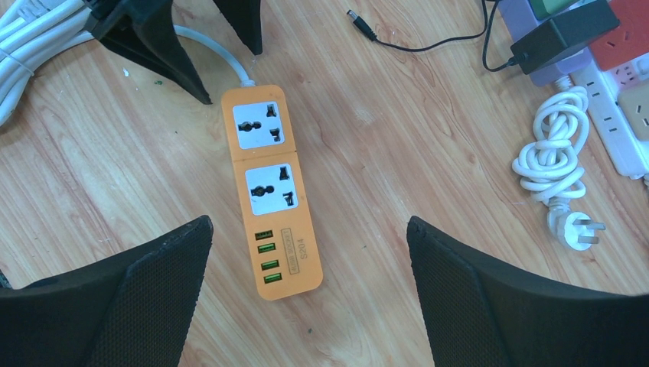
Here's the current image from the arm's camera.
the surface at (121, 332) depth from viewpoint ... 8.2 cm
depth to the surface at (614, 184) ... 36.1 cm
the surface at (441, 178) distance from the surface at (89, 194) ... 29.4 cm
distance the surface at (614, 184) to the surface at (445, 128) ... 21.5 cm
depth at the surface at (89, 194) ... 24.2 cm
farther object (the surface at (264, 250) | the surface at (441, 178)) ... The surface at (441, 178)
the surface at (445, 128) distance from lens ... 32.1 cm
